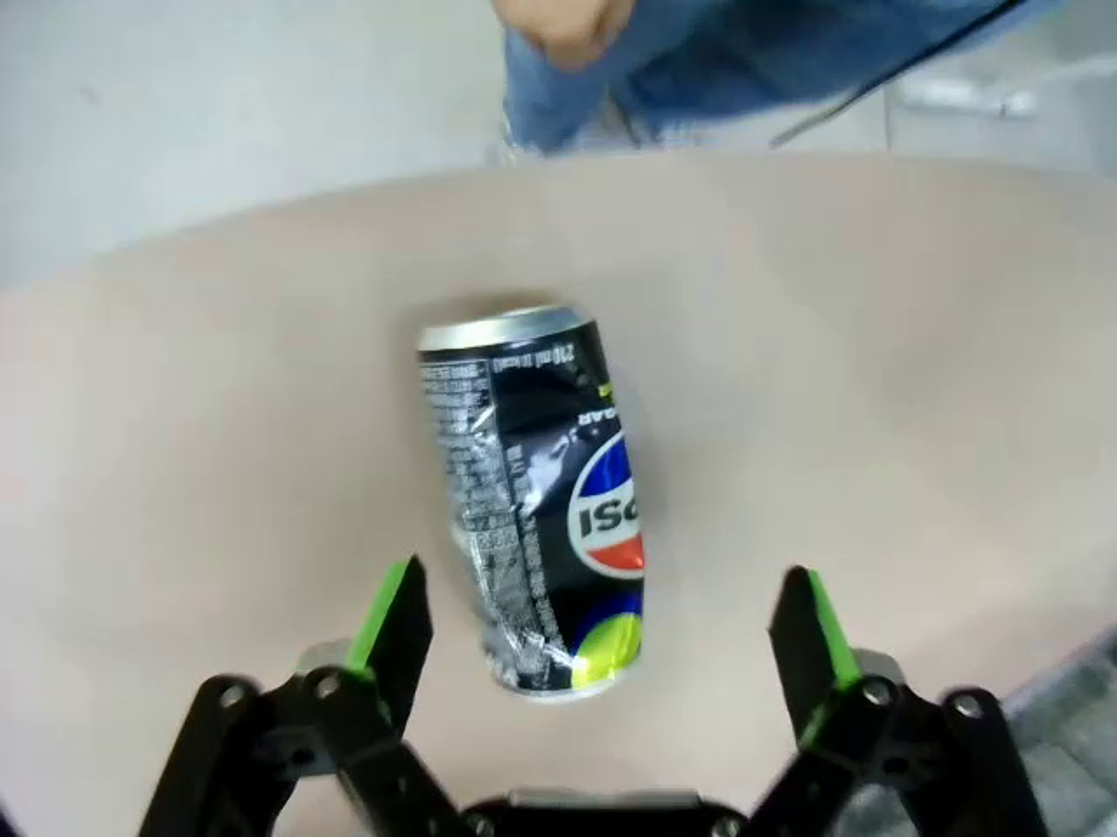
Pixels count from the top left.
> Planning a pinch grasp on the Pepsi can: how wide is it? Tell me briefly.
I'd estimate 55mm.
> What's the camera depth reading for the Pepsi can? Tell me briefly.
The depth is 169mm.
